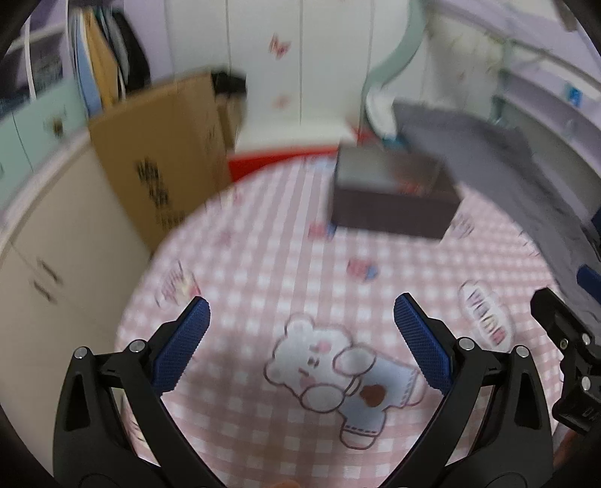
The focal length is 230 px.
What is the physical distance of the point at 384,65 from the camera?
105.0cm

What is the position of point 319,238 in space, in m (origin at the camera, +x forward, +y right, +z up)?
(0.259, 0.020, -0.008)

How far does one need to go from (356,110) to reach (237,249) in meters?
1.367

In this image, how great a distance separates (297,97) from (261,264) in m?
1.279

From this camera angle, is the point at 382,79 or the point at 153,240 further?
the point at 382,79

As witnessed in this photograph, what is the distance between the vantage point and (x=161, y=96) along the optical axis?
1.659ft

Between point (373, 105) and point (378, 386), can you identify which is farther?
point (373, 105)

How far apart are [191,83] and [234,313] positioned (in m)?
0.738

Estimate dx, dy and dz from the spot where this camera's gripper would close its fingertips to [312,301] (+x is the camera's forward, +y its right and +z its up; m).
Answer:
(0.076, 0.010, -0.030)

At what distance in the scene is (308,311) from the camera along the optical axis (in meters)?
0.200

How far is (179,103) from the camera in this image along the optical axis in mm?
540

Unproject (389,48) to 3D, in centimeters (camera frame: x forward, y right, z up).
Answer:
(97.5, 51.5, 107.1)

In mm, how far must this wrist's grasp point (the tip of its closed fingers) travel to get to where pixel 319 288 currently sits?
89

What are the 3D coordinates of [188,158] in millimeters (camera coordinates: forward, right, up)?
(689, -380, 244)

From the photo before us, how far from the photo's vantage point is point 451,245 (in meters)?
0.246

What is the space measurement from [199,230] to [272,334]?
0.527ft

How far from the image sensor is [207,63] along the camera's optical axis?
0.973m

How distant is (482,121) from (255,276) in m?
1.532

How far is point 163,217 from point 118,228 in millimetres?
225

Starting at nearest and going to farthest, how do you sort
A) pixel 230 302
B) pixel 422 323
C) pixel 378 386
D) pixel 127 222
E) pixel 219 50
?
pixel 422 323 < pixel 378 386 < pixel 230 302 < pixel 127 222 < pixel 219 50

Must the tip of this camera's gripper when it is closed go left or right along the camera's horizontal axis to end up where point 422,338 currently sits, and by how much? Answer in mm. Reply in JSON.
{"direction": "right", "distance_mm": 49}

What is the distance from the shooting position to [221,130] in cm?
92.2

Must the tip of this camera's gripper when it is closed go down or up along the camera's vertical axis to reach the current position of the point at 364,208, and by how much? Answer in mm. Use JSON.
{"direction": "up", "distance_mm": 58}

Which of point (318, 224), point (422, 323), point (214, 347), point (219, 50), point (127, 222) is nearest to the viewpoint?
point (422, 323)

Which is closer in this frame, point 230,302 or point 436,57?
point 230,302

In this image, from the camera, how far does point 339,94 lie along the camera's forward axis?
1210mm

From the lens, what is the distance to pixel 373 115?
1145 mm
